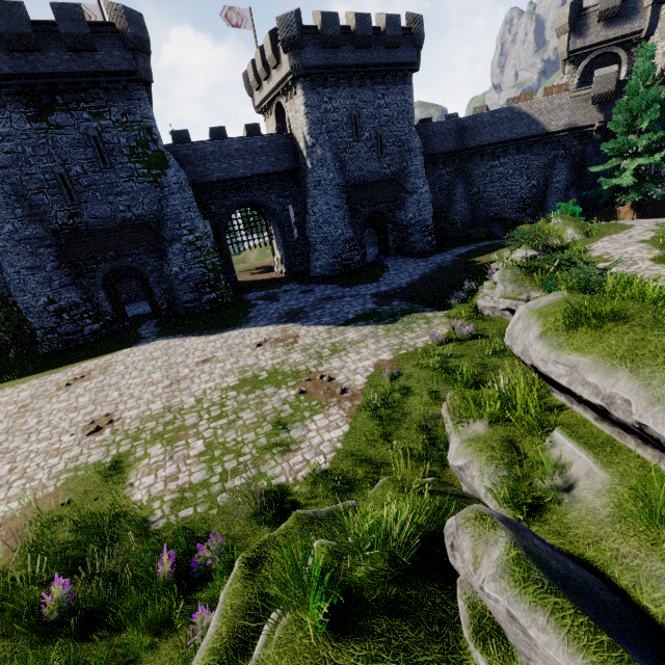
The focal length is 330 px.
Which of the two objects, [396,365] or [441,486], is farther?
[396,365]

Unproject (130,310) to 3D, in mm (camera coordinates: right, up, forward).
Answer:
(-16753, 1852, 27562)

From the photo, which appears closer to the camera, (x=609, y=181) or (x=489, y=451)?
(x=489, y=451)

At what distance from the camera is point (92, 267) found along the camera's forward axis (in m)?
21.1

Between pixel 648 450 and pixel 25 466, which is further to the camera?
pixel 25 466

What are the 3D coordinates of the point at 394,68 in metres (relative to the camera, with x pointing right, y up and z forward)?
(4.70, 20.12, 25.30)

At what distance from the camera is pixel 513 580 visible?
8.46 ft

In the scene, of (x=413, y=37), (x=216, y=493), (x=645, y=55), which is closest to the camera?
(x=216, y=493)

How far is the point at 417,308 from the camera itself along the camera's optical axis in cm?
1716

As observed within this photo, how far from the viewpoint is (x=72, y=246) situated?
1983 centimetres

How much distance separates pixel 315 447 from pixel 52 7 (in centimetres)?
2445

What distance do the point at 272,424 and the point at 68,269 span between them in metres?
19.0

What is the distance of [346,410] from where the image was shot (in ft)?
33.5

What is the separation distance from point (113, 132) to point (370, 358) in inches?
801

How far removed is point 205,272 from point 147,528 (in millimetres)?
18686

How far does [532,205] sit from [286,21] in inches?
974

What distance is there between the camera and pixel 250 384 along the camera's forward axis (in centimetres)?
1257

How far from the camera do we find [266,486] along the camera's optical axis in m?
8.12

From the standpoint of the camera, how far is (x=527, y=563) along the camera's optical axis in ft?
8.93

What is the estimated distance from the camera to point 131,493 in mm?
8547

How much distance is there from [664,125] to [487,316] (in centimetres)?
2724

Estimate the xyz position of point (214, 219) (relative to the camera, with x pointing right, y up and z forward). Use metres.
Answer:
(-9.33, 8.92, 26.31)

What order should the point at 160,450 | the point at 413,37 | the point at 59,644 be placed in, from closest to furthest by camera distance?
the point at 59,644, the point at 160,450, the point at 413,37
